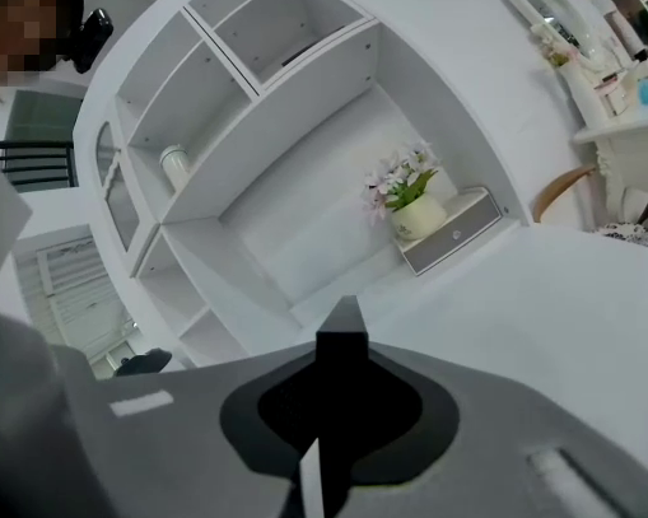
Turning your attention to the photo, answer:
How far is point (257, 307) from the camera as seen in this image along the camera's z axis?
574 mm

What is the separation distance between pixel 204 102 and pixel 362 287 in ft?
2.610

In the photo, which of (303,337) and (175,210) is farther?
(303,337)

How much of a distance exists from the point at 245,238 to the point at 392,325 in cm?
56.7

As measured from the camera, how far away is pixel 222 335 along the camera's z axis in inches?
27.10

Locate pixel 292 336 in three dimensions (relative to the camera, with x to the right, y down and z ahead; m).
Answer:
(-0.107, 0.254, 0.614)

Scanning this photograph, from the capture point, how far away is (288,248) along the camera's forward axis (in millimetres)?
644

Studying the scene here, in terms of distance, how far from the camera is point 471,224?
13.19 inches

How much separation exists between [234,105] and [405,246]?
0.711m

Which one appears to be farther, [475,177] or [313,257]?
[313,257]

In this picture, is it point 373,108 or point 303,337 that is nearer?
point 373,108

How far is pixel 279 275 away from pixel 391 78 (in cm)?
68.2

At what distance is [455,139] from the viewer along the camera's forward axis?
1.015 feet

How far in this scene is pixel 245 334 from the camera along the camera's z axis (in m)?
0.482

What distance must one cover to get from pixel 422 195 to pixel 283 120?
36.4 cm

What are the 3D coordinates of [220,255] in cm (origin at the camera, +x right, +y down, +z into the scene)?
(-31.8, -0.9, 56.8)

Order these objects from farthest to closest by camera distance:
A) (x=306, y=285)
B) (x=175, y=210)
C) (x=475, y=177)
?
(x=306, y=285) > (x=175, y=210) > (x=475, y=177)

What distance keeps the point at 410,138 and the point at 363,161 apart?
153mm

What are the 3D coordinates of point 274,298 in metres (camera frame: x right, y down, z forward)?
(-0.172, 0.136, 0.660)

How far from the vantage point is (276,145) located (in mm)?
484

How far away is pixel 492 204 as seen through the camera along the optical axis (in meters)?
0.313

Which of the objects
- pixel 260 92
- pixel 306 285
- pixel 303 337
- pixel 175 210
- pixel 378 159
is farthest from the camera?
pixel 306 285

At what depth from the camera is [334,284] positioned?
1.985 ft
